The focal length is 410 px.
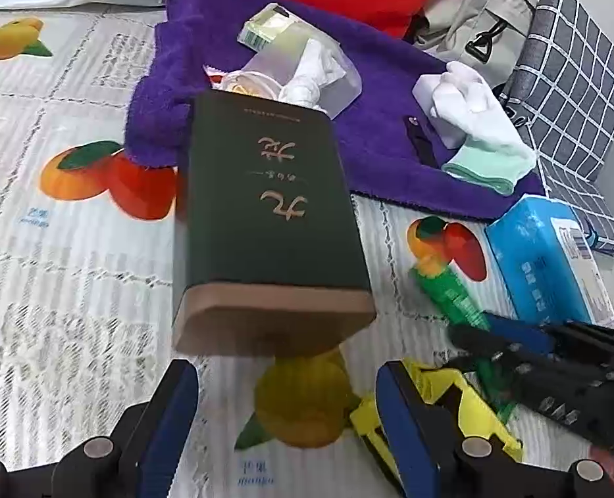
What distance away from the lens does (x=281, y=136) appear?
192 mm

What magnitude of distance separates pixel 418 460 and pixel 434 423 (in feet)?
0.033

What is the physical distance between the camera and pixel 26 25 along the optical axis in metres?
0.242

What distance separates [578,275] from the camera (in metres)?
0.268

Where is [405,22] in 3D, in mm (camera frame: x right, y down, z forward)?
(113, -256, 394)

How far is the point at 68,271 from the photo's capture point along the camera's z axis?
0.177 metres

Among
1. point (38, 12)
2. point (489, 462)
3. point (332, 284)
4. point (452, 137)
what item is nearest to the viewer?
point (489, 462)

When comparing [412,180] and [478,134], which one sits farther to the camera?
[478,134]

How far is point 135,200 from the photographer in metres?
0.212

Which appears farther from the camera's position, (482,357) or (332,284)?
(482,357)

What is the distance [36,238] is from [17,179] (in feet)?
0.146

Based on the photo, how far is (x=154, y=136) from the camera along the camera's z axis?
0.210 meters

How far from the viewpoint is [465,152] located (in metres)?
0.350

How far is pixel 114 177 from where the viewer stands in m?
0.213

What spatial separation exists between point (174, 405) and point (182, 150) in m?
0.146

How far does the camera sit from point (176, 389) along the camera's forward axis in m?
0.098

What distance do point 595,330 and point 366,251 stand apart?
17.2 centimetres

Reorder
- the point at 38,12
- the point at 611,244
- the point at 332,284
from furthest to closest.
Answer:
the point at 611,244
the point at 38,12
the point at 332,284

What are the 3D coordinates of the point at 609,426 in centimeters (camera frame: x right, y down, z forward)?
(13.9, 7.8, 13.3)

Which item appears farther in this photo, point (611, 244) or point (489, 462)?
point (611, 244)

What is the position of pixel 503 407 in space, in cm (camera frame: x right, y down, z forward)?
(12.3, 9.6, 21.5)

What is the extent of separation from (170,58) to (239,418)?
22.1 cm

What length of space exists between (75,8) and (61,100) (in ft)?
0.441
